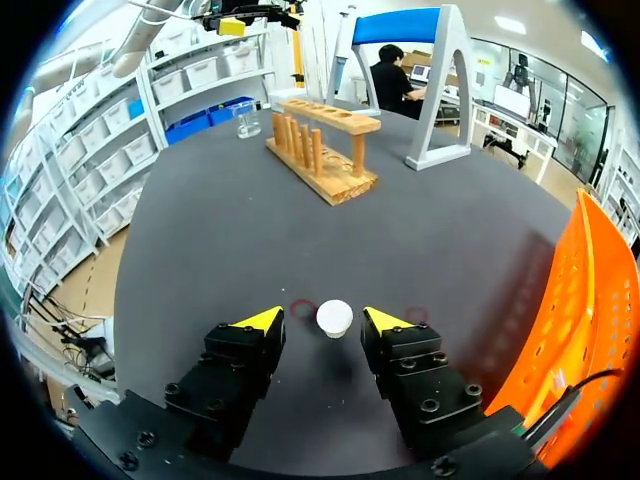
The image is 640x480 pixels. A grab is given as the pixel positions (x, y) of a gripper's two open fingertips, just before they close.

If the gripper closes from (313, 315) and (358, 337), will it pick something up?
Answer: Yes

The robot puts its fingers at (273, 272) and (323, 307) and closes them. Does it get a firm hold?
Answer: No

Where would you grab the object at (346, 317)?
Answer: [[304, 329], [367, 321]]

